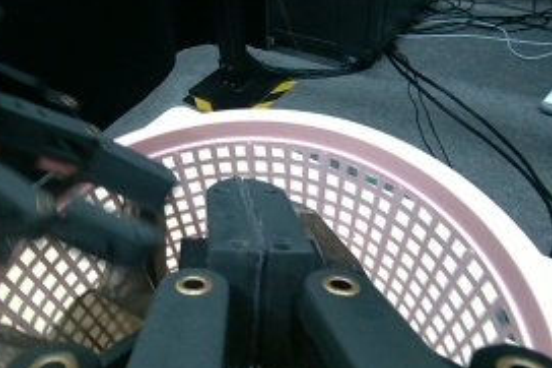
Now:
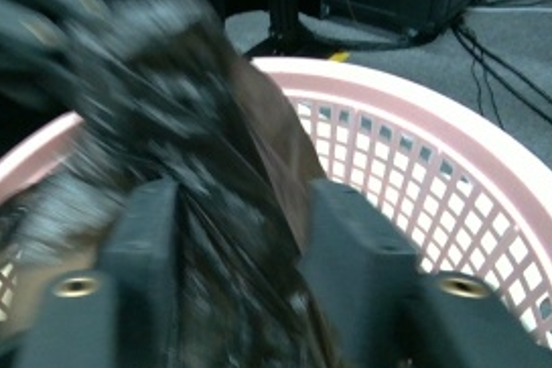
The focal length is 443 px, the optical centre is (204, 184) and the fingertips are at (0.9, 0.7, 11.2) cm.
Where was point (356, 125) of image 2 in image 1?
[325, 165]
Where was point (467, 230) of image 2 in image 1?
[431, 255]
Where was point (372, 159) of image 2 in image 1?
[341, 195]
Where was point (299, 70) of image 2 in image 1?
[272, 118]
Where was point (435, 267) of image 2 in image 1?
[403, 287]
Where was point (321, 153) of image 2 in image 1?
[295, 191]
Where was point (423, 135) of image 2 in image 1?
[385, 173]
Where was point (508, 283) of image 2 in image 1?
[470, 299]
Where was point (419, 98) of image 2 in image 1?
[380, 141]
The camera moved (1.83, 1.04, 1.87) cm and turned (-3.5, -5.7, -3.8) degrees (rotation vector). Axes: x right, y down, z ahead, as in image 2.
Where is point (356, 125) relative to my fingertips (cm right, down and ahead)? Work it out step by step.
Match in image 1: (325, 165)
Lens distortion: small
Without the rotation = (325, 165) rotated by (3.5, 5.7, 3.8) degrees = (376, 147)
Disparity in y = 147 - 125 = 22 px
Pixels from centre = 147 - 184 = -37 px
Depth = (focal length · move down - pixels from centre · move ahead) / disparity = (443 · 1.04 - (-37) · 1.87) / 22 = (460.72 - (-69.19)) / 22 = 529.91 / 22 = 24.1 cm
Right of the camera = (x - centre x) · depth / focal length = (356 - 204) · 24.1 / 443 = 8.3 cm
Down from the camera = (y - centre y) · depth / focal length = (125 - 184) · 24.1 / 443 = -3.2 cm
From the fingertips = (right, down, depth) - fingertips = (8.3, -3.2, 24.1) - (0.9, 0.7, 11.2) = (7.4, -3.9, 12.9) cm
Between the fingers? no
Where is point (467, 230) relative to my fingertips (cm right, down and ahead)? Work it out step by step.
Match in image 1: (431, 255)
Lens distortion: small
Without the rotation = (431, 255) rotated by (3.5, 5.7, 3.8) degrees = (483, 248)
Disparity in y = 248 - 230 = 18 px
Pixels from centre = 248 - 184 = 64 px
Depth = (focal length · move down - pixels from centre · move ahead) / disparity = (443 · 1.04 - 64 · 1.87) / 18 = (460.72 - 119.68) / 18 = 341.04 / 18 = 18.9 cm
Right of the camera ≈ 11.4 cm
Down from the camera ≈ 2.0 cm
From the fingertips = (right, down, depth) - fingertips = (11.4, 2.0, 18.9) - (0.9, 0.7, 11.2) = (10.5, 1.3, 7.7) cm
Between the fingers? no
